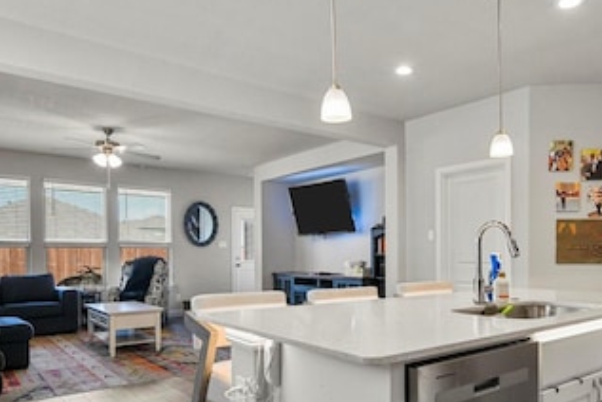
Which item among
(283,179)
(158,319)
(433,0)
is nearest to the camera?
(433,0)

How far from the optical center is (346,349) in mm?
1153

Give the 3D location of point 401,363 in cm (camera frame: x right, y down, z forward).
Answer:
(25, 40, 116)

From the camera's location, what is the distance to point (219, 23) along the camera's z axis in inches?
135

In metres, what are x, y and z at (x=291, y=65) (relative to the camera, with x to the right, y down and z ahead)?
(-0.04, -1.03, 4.08)

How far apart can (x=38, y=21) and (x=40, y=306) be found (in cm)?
432

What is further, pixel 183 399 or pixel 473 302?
pixel 183 399

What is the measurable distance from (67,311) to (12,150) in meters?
2.58

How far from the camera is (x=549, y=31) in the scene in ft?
10.8

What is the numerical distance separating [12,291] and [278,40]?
517 centimetres

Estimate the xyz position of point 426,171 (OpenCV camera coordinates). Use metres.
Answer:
(1.36, -0.29, 5.27)

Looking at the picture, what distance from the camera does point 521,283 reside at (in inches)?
162

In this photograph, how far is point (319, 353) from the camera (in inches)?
53.0

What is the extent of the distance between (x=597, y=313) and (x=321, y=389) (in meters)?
1.08

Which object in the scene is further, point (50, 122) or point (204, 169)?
point (204, 169)

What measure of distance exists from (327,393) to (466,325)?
0.53 meters

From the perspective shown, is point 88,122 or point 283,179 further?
point 283,179

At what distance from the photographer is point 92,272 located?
821 cm

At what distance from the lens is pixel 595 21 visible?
3.11 metres

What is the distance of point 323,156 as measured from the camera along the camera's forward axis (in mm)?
6950

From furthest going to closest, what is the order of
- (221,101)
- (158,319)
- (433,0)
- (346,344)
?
(158,319) > (221,101) > (433,0) > (346,344)

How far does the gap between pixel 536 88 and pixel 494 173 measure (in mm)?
819

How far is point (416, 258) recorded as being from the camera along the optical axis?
5.28 meters
